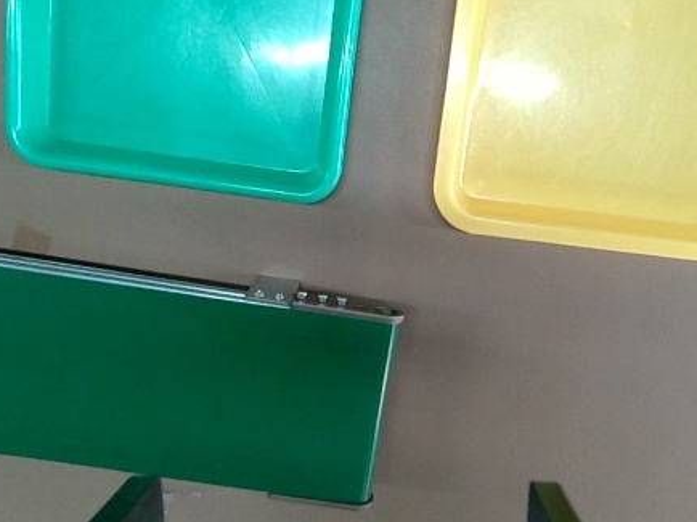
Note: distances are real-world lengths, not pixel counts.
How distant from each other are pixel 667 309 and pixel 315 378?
0.977 ft

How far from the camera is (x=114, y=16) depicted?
1.579 ft

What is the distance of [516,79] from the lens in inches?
18.49

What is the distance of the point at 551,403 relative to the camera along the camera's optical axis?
527 millimetres

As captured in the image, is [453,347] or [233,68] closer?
[233,68]

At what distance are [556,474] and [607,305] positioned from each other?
161 mm

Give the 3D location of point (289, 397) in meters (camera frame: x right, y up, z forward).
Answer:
(-0.043, -0.102, 0.465)

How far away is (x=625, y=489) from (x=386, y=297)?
28.2 centimetres

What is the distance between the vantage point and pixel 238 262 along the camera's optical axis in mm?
518

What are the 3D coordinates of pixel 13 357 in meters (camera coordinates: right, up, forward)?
(-0.245, -0.071, 0.470)

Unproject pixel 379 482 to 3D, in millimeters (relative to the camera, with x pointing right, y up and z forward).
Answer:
(29, -199, 554)

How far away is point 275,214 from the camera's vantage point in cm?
50.7

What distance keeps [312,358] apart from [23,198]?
272mm

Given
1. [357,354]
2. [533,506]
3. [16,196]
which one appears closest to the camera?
[533,506]

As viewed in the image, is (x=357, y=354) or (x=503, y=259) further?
(x=503, y=259)

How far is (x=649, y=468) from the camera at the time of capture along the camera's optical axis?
0.535m

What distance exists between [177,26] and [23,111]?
0.132m

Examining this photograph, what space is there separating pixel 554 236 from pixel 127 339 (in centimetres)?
32.9

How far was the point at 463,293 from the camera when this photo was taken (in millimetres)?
510

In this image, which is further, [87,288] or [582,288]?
[582,288]

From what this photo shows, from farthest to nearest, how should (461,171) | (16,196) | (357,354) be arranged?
(16,196) > (461,171) > (357,354)

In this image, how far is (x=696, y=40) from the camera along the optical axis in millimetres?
454

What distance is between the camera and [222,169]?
490 mm
